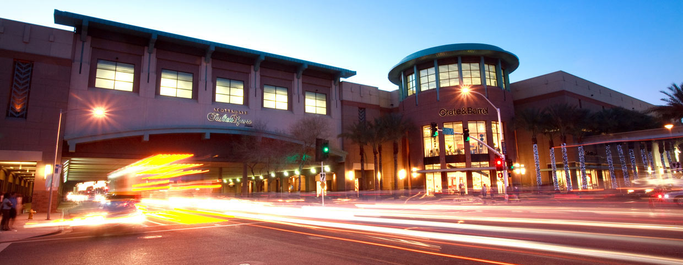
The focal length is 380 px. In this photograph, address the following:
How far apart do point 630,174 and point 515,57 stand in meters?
28.3

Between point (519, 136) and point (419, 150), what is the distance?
15.0m

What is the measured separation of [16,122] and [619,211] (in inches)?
1691

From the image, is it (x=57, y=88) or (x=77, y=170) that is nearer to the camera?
(x=57, y=88)

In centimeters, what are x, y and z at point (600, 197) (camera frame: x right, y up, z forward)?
(1871, -472, 2731)

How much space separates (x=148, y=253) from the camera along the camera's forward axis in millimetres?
10789

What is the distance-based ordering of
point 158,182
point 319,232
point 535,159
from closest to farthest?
point 319,232, point 158,182, point 535,159

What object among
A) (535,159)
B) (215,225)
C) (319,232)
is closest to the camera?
(319,232)

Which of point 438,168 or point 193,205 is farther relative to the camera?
point 438,168

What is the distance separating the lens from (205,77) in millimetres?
44219

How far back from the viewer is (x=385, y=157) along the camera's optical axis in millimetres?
57000

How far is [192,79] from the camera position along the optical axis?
145ft

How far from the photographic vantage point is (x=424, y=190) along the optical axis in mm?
51656

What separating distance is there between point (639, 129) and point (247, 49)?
193 ft

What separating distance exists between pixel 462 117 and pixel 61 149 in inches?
1787

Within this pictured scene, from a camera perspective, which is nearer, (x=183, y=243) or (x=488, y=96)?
(x=183, y=243)

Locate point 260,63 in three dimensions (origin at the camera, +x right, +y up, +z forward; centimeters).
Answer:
(-1036, 881, 4812)

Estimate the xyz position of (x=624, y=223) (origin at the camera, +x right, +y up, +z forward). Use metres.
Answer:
(9.65, -3.08, 12.85)

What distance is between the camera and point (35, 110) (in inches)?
1302

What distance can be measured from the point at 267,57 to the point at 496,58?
32020 mm

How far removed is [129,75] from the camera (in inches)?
1585

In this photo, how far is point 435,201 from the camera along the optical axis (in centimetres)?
3097

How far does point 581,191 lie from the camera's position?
122ft
